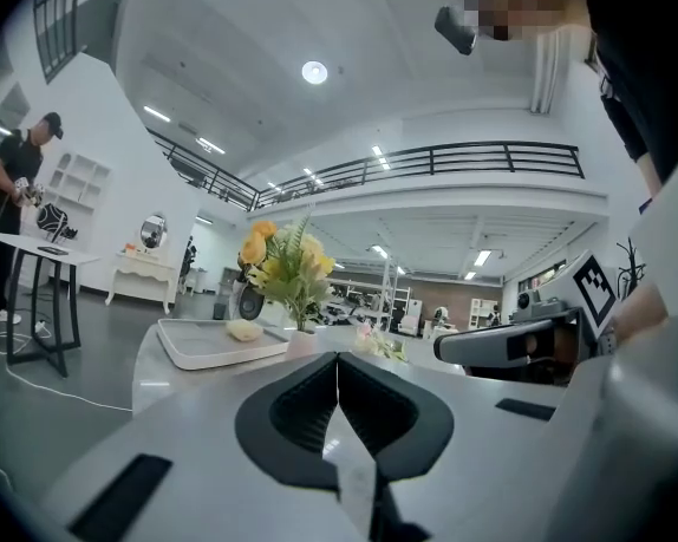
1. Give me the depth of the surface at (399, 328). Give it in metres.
Roughly 5.88 meters.
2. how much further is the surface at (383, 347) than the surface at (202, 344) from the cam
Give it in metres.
Roughly 0.16 meters.
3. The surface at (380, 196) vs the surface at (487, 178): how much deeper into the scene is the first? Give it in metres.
Roughly 0.80 meters.
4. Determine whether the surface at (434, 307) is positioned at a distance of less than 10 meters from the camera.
Yes.
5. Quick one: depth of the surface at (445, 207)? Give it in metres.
Roughly 2.13 meters.
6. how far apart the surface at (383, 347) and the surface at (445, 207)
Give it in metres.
Roughly 2.38 meters.
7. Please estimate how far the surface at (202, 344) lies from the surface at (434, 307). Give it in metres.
Roughly 6.93 meters.
